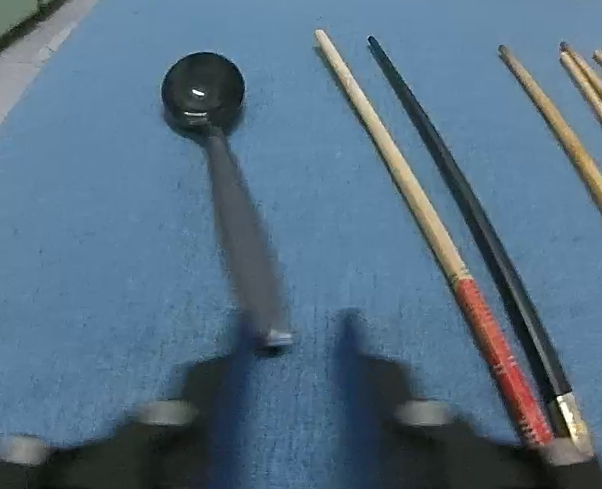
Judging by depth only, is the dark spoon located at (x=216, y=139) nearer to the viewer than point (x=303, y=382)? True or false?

False.

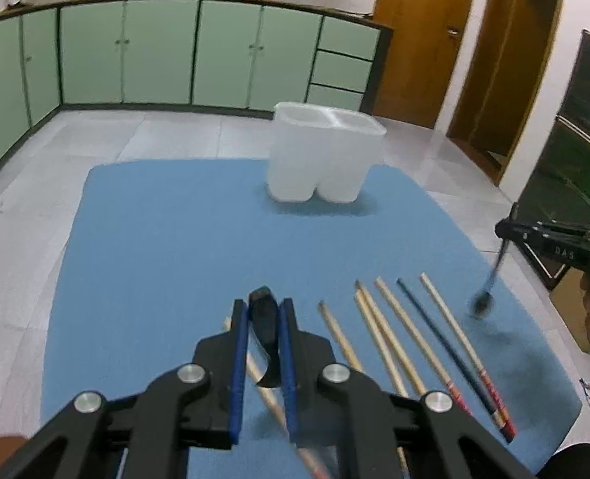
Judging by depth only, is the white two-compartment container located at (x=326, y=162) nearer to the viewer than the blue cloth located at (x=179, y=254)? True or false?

False.

